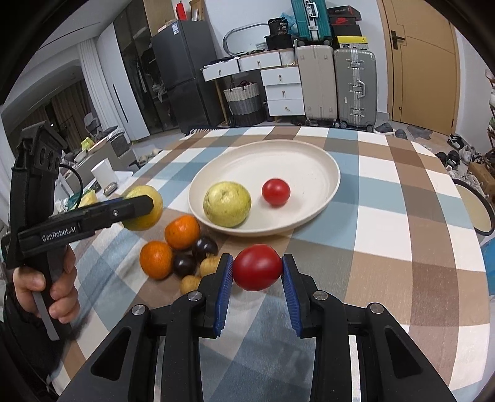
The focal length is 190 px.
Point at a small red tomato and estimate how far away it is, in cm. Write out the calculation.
Location: (276, 191)
Edges: (266, 181), (286, 202)
Apparent size = √((286 − 266)² + (202 − 181)²) = 29 px
Actual size ≈ 3.3 cm
Depth = focal length × actual size / apparent size = 190 × 3.3 / 29 = 21.6 cm
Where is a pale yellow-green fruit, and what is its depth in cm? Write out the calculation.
Location: (227, 204)
Edges: (203, 198), (250, 209)
Apparent size = √((250 − 203)² + (209 − 198)²) = 48 px
Actual size ≈ 4.8 cm
Depth = focal length × actual size / apparent size = 190 × 4.8 / 48 = 19.0 cm
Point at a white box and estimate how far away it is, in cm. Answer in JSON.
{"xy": [105, 177], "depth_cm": 58.8}
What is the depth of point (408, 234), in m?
0.155
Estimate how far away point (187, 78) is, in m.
1.532
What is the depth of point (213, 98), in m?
1.783
